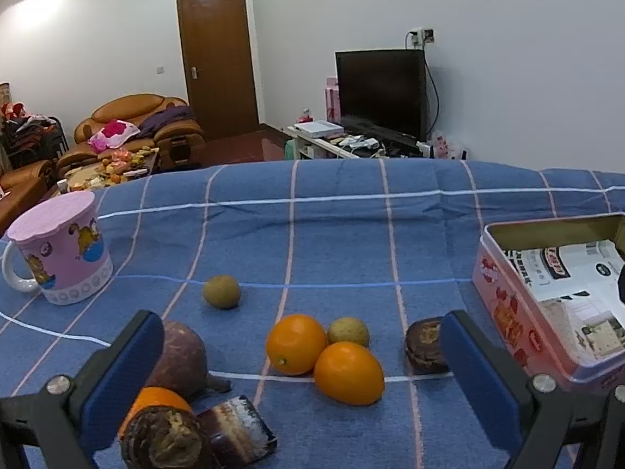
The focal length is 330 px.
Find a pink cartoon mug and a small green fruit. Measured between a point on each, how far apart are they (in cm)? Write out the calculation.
Pink cartoon mug: at (57, 237), depth ≈ 23.4 cm
Small green fruit: at (223, 289), depth ≈ 24.5 cm
Gap across the image ≈ 15.7 cm
Depth gap = 24.5 - 23.4 = 1.1 cm
Straight-line distance = √(gap across the image² + depth gap²) = √(15.7² + 1.1²) = 15.7 cm
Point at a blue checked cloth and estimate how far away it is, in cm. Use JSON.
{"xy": [371, 240], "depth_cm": 29.5}
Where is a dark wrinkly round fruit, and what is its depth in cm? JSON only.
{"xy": [166, 444], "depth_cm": 9.9}
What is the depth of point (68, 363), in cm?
18.8
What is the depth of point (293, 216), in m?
0.316
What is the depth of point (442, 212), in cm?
29.1
